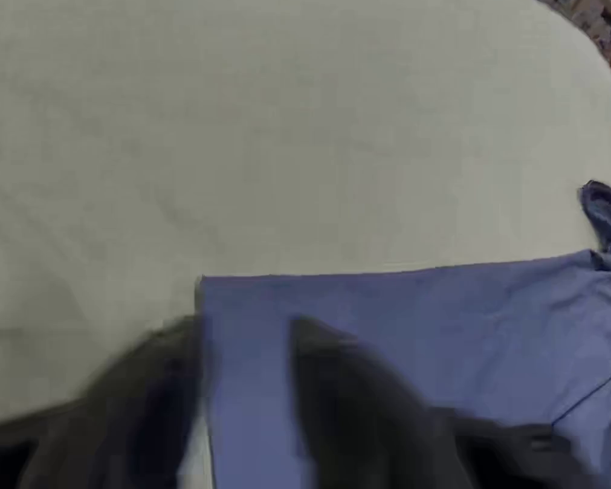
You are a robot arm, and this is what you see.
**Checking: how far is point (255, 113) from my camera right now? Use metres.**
0.244 m

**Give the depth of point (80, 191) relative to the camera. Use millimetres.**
178 mm

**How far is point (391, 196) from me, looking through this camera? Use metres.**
0.258 m

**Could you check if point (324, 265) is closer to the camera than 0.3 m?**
Yep

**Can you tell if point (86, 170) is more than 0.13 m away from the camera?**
Yep

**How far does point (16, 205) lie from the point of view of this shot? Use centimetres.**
15.9 cm

